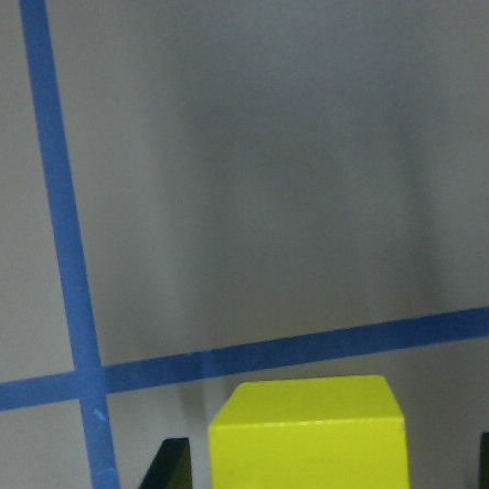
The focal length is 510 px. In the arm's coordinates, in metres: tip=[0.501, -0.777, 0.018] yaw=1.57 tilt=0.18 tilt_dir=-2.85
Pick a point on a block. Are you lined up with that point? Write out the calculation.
Block: pixel (308, 453)
Where the gripper would land: (333, 450)
Offset right in the image ~ -0.006 m
Offset up in the image ~ 0.010 m
Image right, in the arm's axes = (cos(yaw), sin(yaw)) = (cos(1.57), sin(1.57)) = (0.001, 1.000)
Image up, in the arm's axes = (-sin(yaw), cos(yaw)) = (-1.000, 0.001)
Move = offset right * image right + offset up * image up = -0.006 * (0.001, 1.000) + 0.010 * (-1.000, 0.001) = (-0.010, -0.006) m
Goal = tip + move = (0.501, -0.777) + (-0.010, -0.006) = (0.491, -0.783) m
Length of the move = sqrt((-0.010)**2 + (-0.006)**2) = 0.012 m
Lined up (within 0.02 m)? 0.012 < 0.02, so yes
